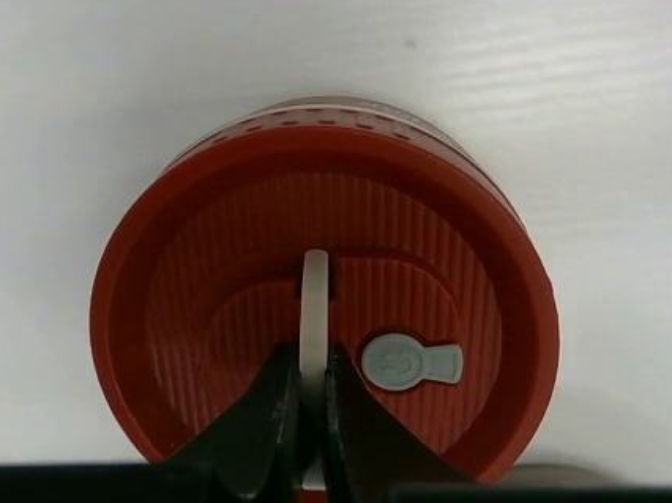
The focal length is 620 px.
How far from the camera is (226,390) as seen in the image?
155 millimetres

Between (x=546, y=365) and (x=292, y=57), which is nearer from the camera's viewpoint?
(x=546, y=365)

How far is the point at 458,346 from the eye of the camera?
14.7 cm

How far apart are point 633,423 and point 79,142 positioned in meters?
0.21

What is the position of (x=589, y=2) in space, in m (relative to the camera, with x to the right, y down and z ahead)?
(0.069, -0.068, 0.173)

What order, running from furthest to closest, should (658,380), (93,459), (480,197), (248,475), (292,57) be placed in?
(93,459)
(658,380)
(292,57)
(480,197)
(248,475)

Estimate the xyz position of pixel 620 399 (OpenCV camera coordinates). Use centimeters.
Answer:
(9.9, 5.2, 21.6)

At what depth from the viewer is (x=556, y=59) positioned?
178 mm

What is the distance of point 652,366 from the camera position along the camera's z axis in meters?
0.21

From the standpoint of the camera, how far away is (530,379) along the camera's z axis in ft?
0.49

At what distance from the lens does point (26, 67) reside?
187 mm

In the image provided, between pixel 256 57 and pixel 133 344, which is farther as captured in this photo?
pixel 256 57

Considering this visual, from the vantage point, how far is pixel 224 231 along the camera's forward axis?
0.464 feet

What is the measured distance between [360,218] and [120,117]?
9.5cm

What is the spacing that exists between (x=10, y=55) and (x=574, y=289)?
19.2 centimetres

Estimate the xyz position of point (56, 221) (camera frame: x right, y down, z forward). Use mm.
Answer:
(-95, -10, 205)

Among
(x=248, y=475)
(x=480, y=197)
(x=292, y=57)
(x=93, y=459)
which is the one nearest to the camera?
(x=248, y=475)

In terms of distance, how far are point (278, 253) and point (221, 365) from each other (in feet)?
0.11

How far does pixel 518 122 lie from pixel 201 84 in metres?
0.10

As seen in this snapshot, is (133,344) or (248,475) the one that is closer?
(248,475)

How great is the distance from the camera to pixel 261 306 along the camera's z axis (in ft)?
0.48

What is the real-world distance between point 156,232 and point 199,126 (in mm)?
62

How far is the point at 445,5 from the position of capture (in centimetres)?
17.5
